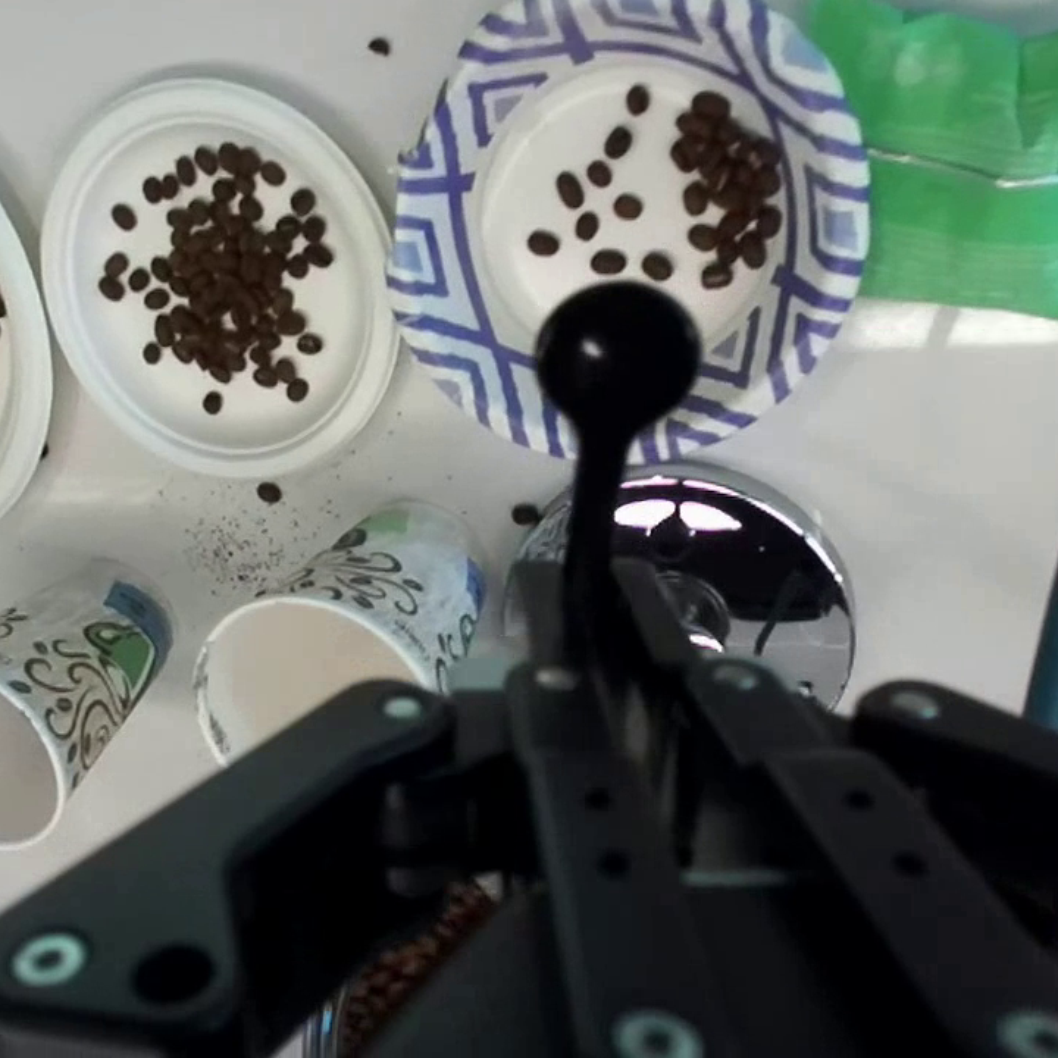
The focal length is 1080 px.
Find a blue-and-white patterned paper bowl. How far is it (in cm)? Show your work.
Location: (553, 56)
Endpoints: (396, 230), (867, 230)
Size in pixels = 867 − 396 = 471 px
True size ≈ 14.1 cm
Depth = focal length × true size / size in pixels = 1080 × 14.1 / 471 = 32.3 cm
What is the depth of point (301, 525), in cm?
45.2
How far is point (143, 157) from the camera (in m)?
0.406
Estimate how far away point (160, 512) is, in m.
0.473
